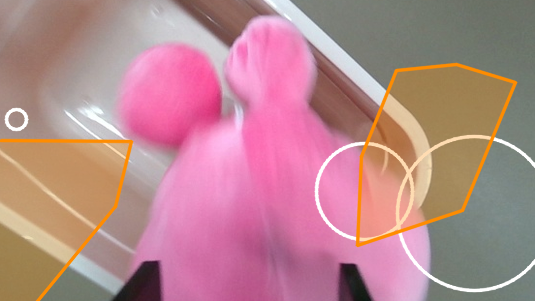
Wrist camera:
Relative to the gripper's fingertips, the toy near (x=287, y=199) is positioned 1.6 centimetres right, 2.7 centimetres up and 3.0 centimetres forward.
